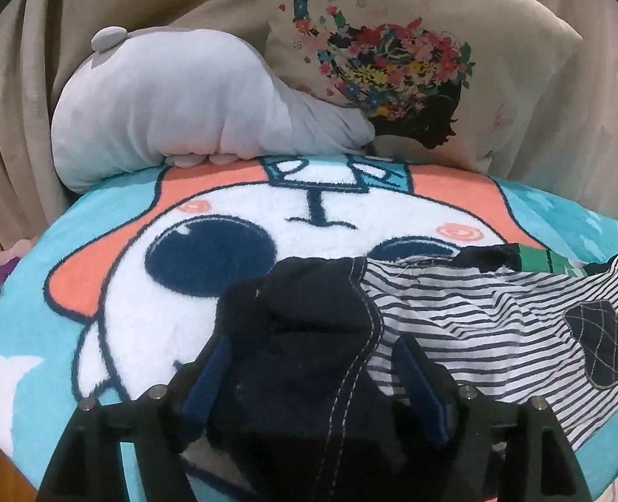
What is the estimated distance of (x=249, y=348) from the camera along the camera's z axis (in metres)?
0.121

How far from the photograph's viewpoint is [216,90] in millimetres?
223

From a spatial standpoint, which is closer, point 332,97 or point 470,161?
point 332,97

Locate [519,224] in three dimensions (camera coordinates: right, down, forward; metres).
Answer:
(0.233, -0.033, 0.229)

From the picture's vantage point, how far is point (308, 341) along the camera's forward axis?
0.121 meters

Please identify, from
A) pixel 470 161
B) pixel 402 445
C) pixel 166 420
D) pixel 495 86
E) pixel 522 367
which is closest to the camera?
pixel 166 420

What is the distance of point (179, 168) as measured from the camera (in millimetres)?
309

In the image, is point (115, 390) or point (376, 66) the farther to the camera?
point (376, 66)

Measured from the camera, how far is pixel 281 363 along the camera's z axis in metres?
0.114

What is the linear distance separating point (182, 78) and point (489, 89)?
318 millimetres

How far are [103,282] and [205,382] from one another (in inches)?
5.79

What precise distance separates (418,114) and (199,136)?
23.7 cm

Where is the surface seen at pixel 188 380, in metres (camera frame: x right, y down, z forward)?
(-0.041, 0.043, 0.076)

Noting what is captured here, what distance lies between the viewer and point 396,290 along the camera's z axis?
148mm

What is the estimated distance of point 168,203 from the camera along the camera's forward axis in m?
0.244

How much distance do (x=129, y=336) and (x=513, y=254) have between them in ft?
0.905

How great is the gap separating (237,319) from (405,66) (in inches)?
10.31

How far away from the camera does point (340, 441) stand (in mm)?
89

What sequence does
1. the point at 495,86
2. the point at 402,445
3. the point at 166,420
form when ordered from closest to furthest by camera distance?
the point at 166,420 → the point at 402,445 → the point at 495,86

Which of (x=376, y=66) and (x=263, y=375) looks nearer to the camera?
(x=263, y=375)

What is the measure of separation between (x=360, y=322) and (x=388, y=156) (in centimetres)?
26.0

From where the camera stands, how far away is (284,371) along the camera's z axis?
0.364 feet

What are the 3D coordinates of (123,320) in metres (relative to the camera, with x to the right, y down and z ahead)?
(-0.119, 0.042, 0.137)
